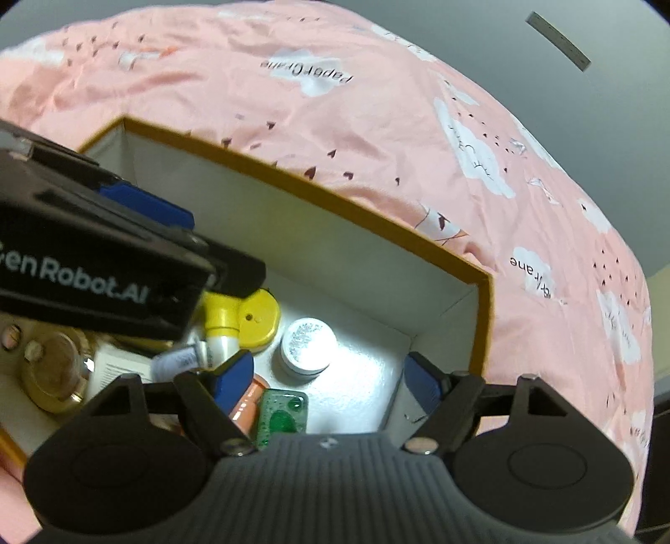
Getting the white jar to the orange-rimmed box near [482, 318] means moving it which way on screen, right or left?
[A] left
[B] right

B

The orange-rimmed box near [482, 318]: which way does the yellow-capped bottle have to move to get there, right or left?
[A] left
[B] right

B

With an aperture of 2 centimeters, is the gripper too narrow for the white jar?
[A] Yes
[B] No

A

